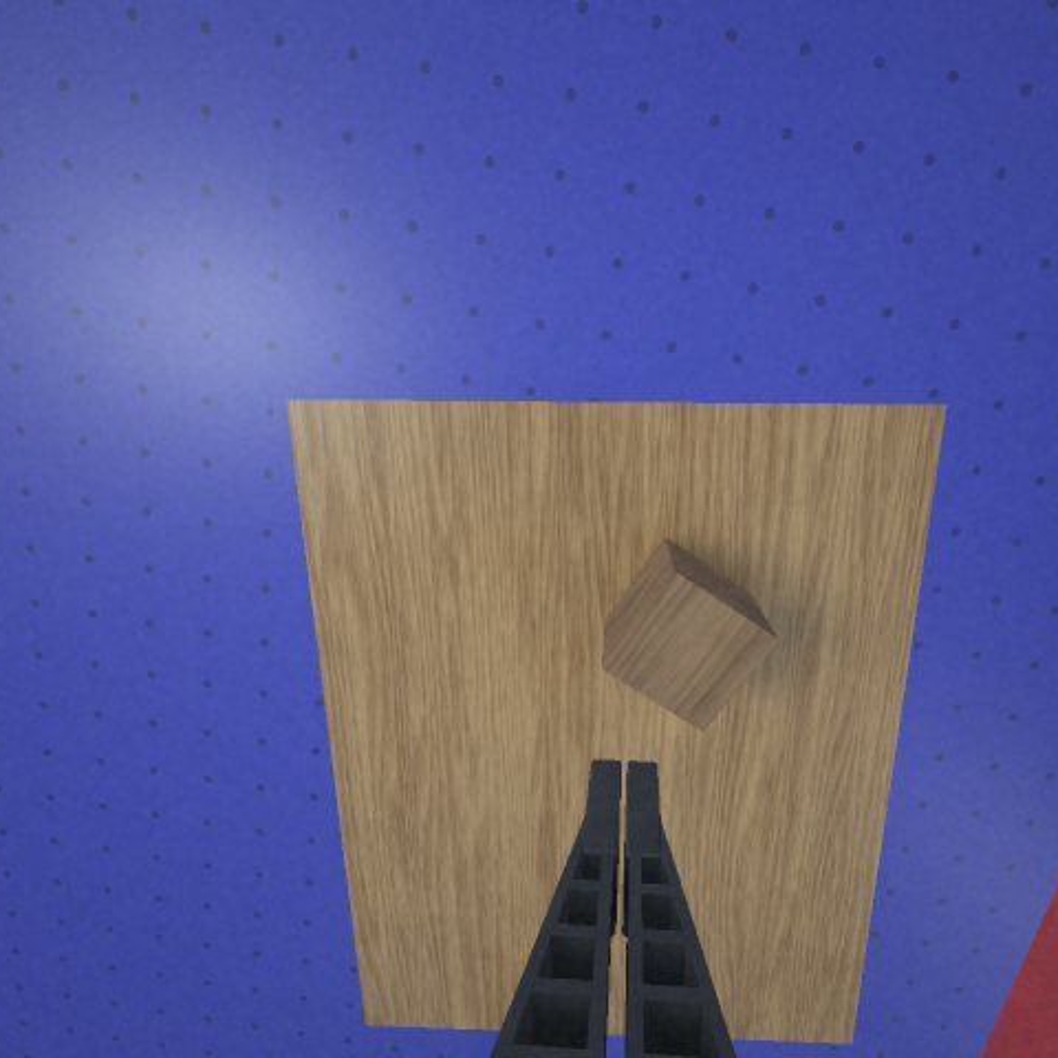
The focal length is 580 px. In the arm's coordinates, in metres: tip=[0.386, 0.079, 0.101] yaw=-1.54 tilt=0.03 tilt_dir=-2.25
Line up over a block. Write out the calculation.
Block: at (684, 635)
Going straight down, the gripper lands at: (623, 539)
Gap right in the image ≈ 0.028 m
Gap up in the image ≈ -0.028 m
Image right, in the arm's axes = (cos(yaw), sin(yaw)) = (cos(-1.54), sin(-1.54)) = (0.031, -1.000)
Image up, in the arm's axes = (-sin(yaw), cos(yaw)) = (1.000, 0.031)
Move = gap right · image right + gap up · image up = 0.028 · (0.031, -1.000) + (-0.028) · (1.000, 0.031) = (-0.027, -0.029) m
Target = tip + move = (0.386, 0.079) + (-0.027, -0.029) = (0.359, 0.050) m
Length of the move = √((-0.027)² + (-0.029)²) = 0.040 m
Lined up to begin with (within 0.02 m)? 0.040 ≥ 0.02, so no
